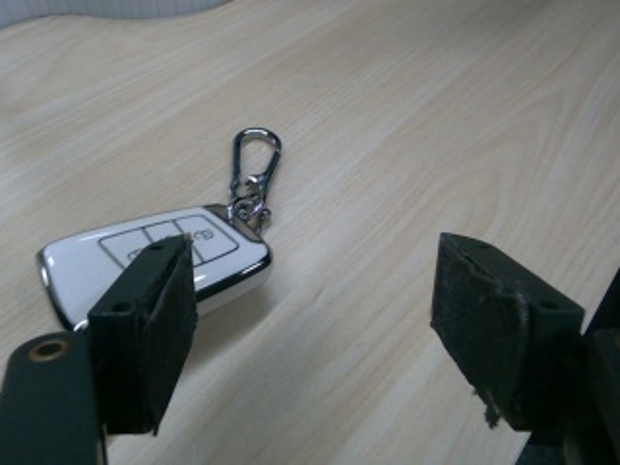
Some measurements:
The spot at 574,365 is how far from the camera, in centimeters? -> The spot at 574,365 sits about 6.9 centimeters away.
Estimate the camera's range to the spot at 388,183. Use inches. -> About 7.6 inches from the camera.
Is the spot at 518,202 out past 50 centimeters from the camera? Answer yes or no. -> No
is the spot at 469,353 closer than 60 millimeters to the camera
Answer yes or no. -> No
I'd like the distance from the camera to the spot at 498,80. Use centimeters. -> 24.9 centimeters or so.
